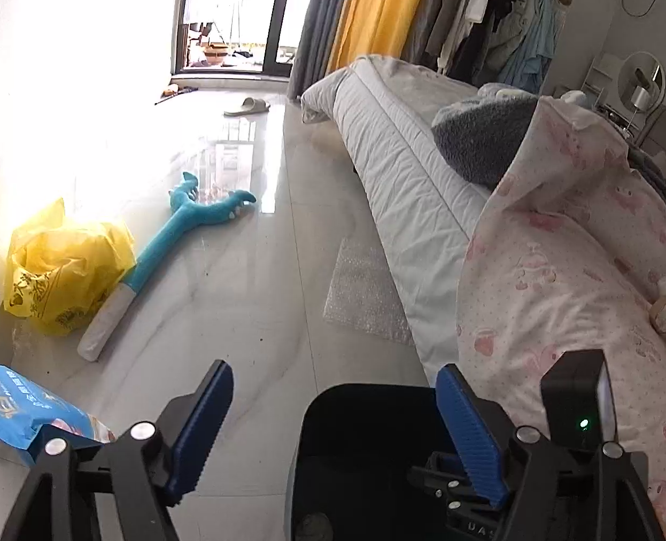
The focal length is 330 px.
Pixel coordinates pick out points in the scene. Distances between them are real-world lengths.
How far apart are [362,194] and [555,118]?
0.823 meters

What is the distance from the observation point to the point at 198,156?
1.081 meters

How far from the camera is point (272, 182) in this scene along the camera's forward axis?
1.047 metres

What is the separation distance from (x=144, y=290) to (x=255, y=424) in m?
0.391

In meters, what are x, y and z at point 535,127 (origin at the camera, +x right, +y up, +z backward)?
(0.232, 0.166, -0.299)

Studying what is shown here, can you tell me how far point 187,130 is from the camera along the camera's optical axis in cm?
121.8

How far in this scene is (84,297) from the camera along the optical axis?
518 millimetres

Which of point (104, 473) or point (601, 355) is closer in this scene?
point (104, 473)

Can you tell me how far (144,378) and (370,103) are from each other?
32.16 inches

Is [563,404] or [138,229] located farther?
[138,229]

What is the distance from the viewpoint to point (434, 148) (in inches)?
20.46

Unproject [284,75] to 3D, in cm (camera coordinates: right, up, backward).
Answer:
(-31.3, 125.6, -183.1)

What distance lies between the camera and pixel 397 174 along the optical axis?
1.948 feet

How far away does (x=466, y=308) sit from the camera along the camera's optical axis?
37.6cm

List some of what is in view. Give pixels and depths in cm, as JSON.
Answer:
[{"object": "pink quilt", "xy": [564, 268], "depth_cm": 29.3}, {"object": "bed", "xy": [405, 177], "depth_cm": 56.5}, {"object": "wad", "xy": [314, 528], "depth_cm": 38.8}]

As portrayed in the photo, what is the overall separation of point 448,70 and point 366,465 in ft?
6.102

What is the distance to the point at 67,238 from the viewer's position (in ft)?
1.647

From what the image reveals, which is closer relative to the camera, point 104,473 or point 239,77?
point 104,473
